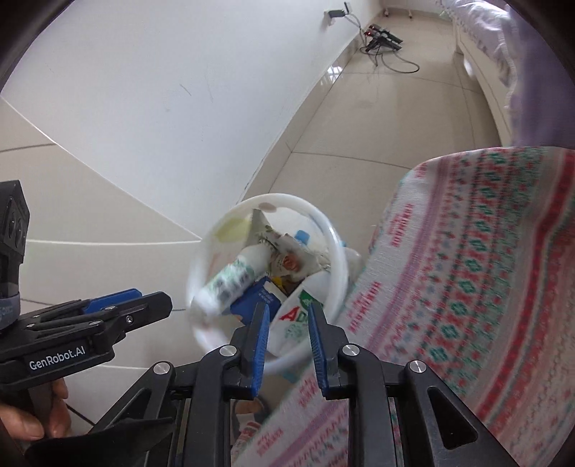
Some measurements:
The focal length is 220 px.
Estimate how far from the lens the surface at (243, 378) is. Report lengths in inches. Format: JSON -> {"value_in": 2.5}
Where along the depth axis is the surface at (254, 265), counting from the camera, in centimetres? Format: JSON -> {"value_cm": 15.8}
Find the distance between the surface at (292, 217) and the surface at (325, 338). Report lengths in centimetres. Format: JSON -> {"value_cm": 10.0}
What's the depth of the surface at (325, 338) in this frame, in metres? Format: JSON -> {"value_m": 0.081}
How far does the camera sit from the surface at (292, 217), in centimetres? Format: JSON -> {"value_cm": 16.1}
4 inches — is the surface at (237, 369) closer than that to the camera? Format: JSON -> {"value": true}
